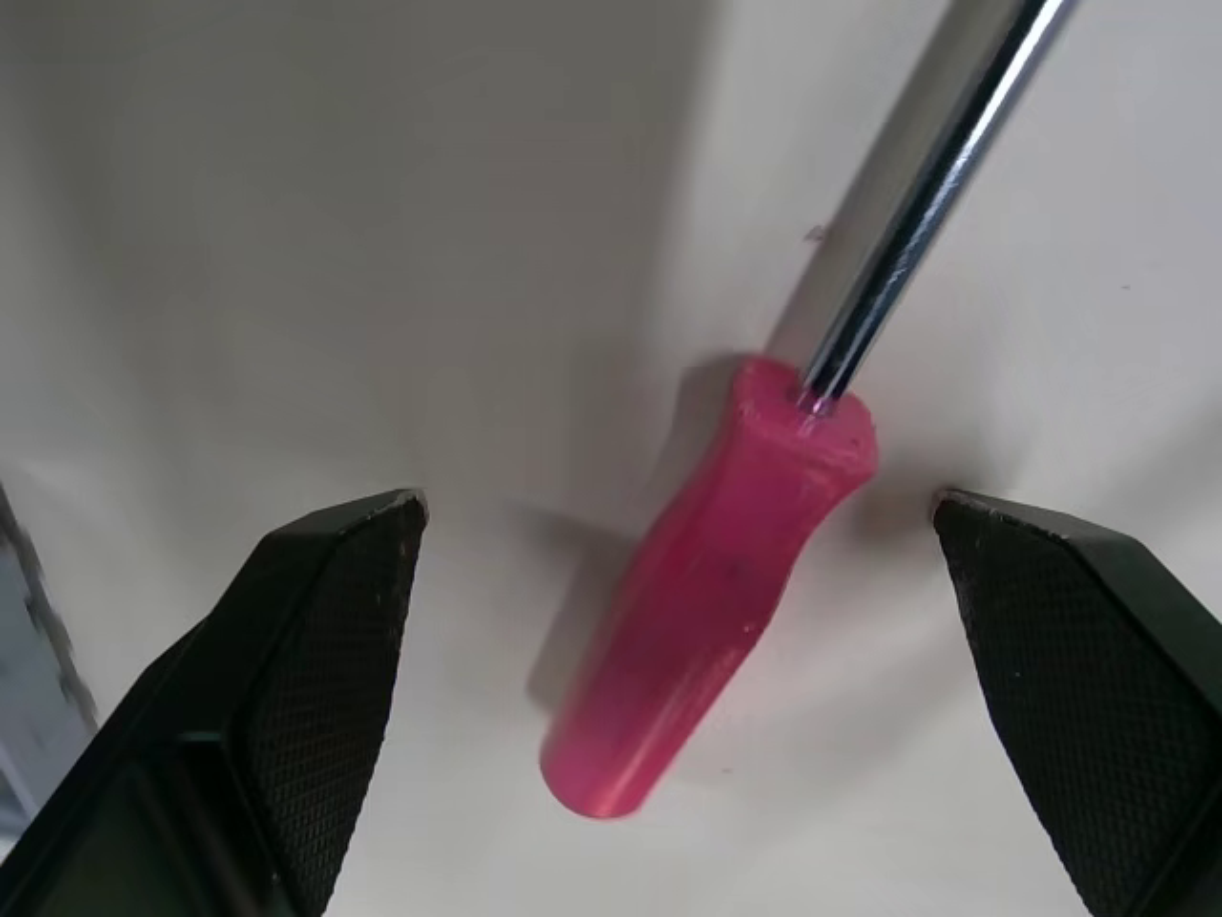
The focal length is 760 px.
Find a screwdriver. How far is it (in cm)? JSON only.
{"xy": [795, 447], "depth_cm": 8.5}
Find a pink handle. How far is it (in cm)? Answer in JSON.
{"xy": [701, 587], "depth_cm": 9.7}
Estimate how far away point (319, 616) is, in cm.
6.9
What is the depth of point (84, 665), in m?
0.156
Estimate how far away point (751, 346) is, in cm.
9.3
